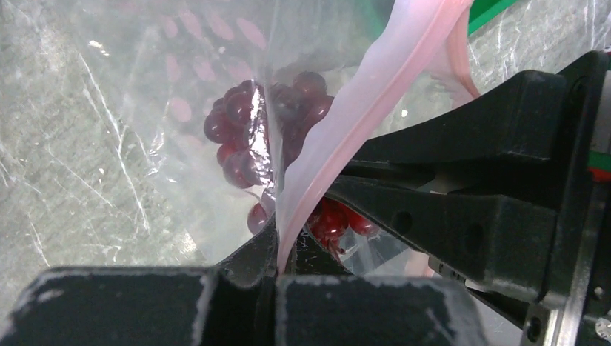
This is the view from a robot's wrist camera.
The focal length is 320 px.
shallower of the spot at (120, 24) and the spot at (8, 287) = spot at (120, 24)
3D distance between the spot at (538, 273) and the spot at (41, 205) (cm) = 48.7
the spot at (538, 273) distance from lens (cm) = 7.2
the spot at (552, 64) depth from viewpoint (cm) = 44.7
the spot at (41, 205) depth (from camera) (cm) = 38.2
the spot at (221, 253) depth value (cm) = 44.4
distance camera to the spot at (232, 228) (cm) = 43.5
